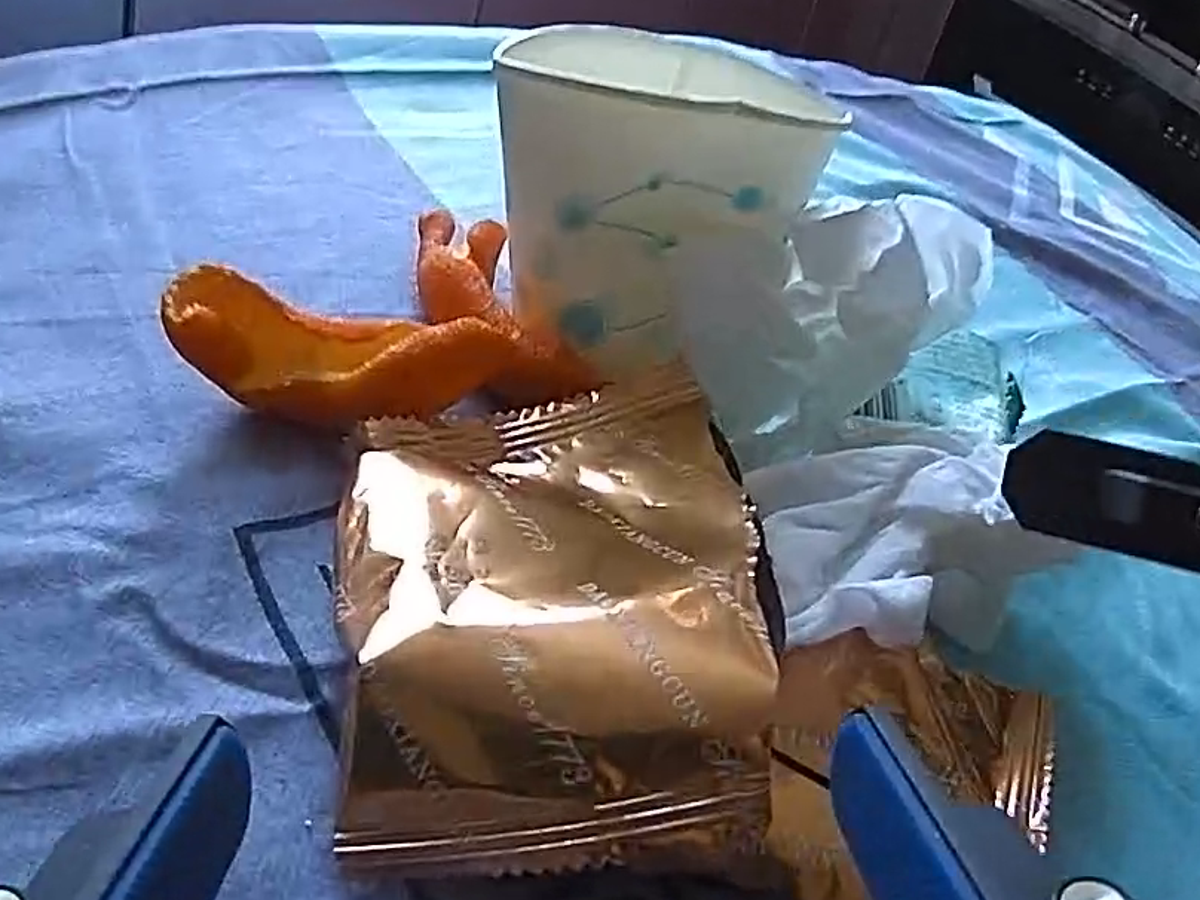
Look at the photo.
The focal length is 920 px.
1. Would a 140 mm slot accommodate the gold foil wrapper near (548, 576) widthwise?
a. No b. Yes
b
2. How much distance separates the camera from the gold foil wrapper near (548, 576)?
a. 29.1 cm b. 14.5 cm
b
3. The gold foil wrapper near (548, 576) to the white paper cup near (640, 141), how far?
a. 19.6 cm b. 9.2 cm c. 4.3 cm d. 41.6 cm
b
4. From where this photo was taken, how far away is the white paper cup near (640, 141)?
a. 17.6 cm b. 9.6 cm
a
